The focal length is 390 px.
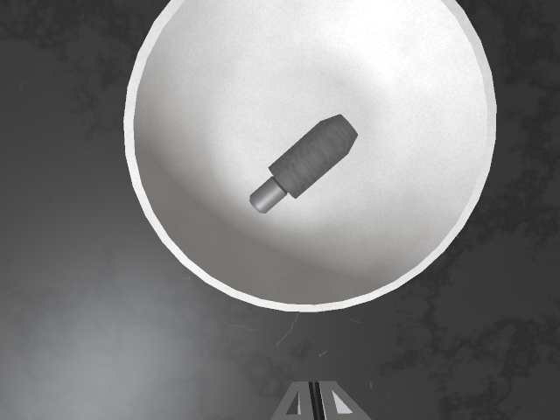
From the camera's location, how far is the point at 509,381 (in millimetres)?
192

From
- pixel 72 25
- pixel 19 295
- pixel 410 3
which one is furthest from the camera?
pixel 19 295

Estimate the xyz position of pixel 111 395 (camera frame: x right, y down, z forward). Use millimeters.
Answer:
(-81, 88, 186)

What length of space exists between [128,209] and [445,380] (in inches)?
6.66

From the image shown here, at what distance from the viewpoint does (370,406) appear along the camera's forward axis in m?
0.193

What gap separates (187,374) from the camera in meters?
0.184

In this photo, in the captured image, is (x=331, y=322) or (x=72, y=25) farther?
(x=331, y=322)

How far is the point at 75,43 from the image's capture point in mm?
144

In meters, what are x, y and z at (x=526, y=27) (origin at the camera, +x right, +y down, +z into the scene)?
(0.094, -0.069, 0.148)

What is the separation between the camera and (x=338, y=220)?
16.0 centimetres

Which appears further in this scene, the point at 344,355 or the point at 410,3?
the point at 344,355

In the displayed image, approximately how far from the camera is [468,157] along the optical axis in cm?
13.4

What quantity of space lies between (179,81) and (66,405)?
16.3 cm

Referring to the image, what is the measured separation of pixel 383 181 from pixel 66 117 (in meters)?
0.127

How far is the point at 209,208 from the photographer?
14.9cm

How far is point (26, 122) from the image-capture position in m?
0.151

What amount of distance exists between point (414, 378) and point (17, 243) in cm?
19.0
